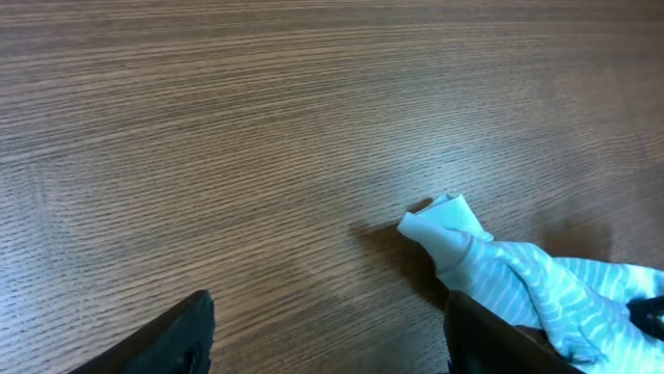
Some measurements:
> How far to the left or right of where the gripper is pointing is the striped fabric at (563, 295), in meters? A rough figure will do.
right 0.12
> The striped fabric: how far in front of the fingers, along the direction the hand points, in meters? A rough figure will do.
0.06
